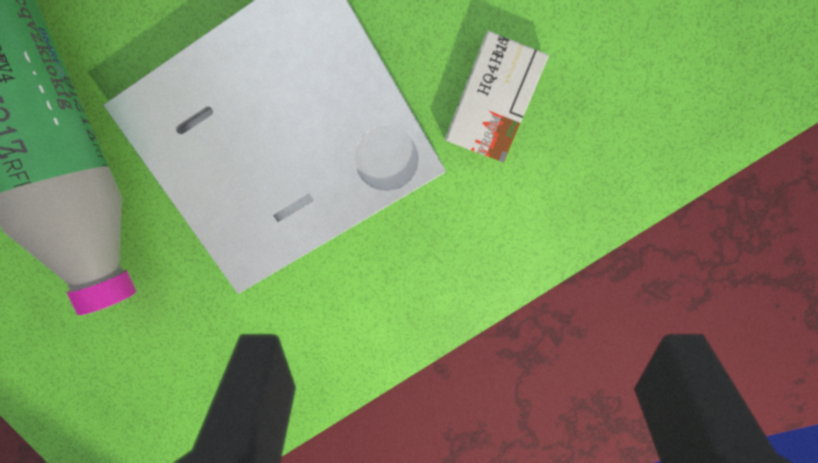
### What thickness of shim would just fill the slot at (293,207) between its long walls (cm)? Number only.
0.5

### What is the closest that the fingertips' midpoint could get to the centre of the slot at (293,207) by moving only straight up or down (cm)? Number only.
8.1

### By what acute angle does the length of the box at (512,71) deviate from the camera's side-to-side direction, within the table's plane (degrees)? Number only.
69

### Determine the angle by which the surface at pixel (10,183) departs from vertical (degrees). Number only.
85

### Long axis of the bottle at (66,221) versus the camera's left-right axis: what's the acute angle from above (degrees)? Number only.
73

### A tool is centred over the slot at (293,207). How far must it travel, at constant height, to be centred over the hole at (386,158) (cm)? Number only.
5.8

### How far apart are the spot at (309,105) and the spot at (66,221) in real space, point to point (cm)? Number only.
13.0

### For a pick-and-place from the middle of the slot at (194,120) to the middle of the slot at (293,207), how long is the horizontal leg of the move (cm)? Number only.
6.9

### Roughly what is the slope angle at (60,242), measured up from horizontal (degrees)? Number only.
29

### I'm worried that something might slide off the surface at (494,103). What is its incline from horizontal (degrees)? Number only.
0

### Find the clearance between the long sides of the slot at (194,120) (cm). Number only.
0.5

